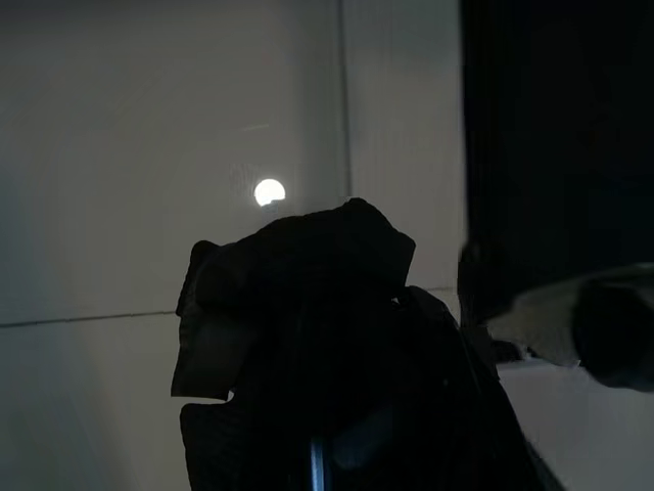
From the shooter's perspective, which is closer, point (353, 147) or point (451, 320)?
point (451, 320)

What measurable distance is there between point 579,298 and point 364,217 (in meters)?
0.38

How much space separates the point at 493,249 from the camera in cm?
66.6

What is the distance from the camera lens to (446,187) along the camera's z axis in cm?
65.2

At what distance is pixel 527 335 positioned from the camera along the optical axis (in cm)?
45.7

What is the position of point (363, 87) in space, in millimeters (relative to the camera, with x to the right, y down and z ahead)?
(49, -237, 626)

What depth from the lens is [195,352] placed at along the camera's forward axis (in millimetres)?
95

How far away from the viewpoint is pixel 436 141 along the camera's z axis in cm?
64.5

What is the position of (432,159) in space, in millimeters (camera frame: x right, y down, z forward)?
(158, -133, 646)

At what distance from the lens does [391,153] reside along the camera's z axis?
25.10 inches

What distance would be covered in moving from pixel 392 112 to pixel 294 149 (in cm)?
16.1

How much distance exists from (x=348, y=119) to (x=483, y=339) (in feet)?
1.84

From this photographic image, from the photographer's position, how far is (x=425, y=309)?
0.297ft

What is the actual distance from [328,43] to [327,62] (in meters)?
0.03

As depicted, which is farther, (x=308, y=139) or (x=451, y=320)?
(x=308, y=139)

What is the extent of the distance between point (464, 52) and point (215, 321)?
2.201 ft

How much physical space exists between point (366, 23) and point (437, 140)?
0.20 meters

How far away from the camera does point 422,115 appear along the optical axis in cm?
64.1

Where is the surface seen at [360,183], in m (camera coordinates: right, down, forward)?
(0.045, -0.093, 0.635)

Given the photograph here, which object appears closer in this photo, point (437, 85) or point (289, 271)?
point (289, 271)

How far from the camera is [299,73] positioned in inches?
24.19
